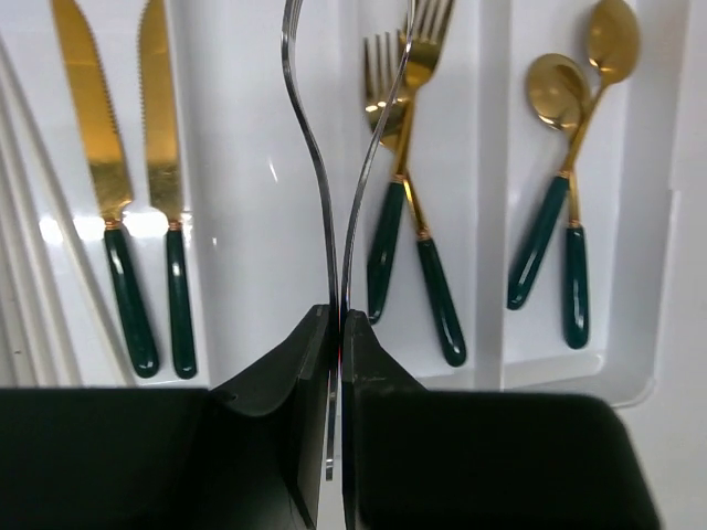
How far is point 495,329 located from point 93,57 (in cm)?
26.3

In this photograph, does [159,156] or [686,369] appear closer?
[159,156]

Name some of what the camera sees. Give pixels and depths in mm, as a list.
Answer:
- thin silver fork (330,253): 239 mm

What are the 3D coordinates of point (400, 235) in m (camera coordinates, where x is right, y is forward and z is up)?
(0.027, 0.249, 0.019)

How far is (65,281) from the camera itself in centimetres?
22.0

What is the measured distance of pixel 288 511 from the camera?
0.074m

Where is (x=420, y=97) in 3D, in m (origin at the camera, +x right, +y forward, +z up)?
(0.037, 0.238, 0.095)

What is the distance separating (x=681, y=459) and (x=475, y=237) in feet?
0.880

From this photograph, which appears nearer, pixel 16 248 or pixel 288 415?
pixel 288 415

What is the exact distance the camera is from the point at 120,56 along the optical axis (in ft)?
0.675

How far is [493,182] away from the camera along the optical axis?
25.1 centimetres

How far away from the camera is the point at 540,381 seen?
0.963 feet

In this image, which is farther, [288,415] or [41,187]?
[41,187]

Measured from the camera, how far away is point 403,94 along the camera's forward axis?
232 mm

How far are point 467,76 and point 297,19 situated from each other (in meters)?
0.097

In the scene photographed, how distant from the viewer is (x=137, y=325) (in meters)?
0.226

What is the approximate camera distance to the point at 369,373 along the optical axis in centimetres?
8.8

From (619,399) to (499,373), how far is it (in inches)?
3.02
